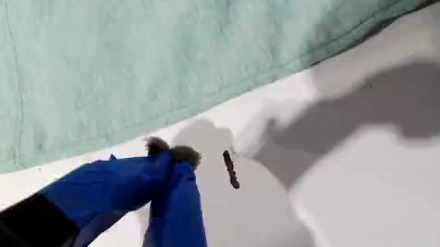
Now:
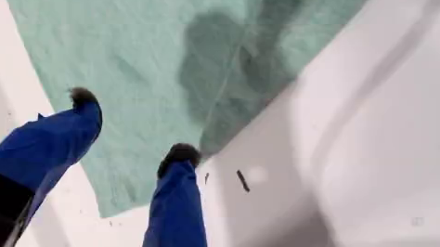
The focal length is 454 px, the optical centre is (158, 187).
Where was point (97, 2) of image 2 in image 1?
out of view
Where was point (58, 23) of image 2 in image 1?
out of view
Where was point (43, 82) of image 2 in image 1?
out of view
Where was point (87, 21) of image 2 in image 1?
out of view
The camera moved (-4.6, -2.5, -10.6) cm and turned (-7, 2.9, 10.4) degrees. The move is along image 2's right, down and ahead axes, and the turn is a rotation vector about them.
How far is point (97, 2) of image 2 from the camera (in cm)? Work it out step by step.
Match in image 1: out of view, so can't triangulate
Estimated depth ≈ 29.7 cm
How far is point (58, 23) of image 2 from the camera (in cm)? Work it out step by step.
Match in image 1: out of view, so can't triangulate
Estimated depth ≈ 31.4 cm
